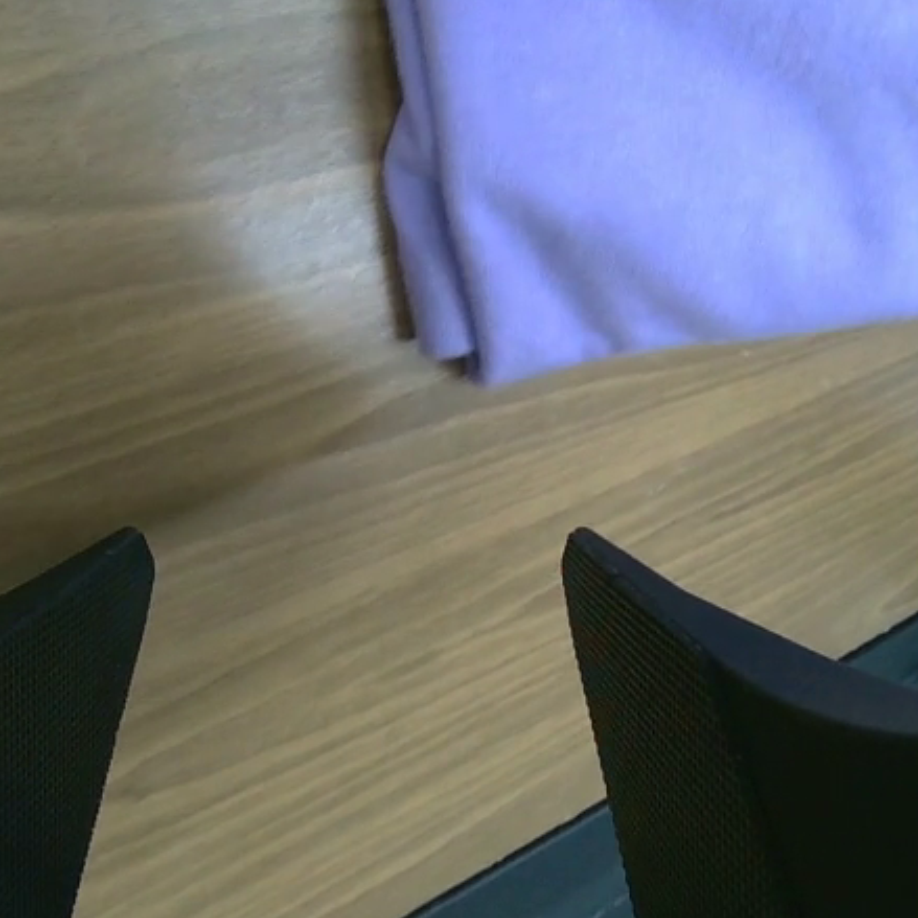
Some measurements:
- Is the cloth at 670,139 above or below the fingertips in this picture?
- The cloth at 670,139 appears above the fingertips in the picture.
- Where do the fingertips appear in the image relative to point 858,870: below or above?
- The fingertips appear above point 858,870 in the image.
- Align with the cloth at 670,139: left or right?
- Going by the photo, right.
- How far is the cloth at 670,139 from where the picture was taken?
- 141 mm.
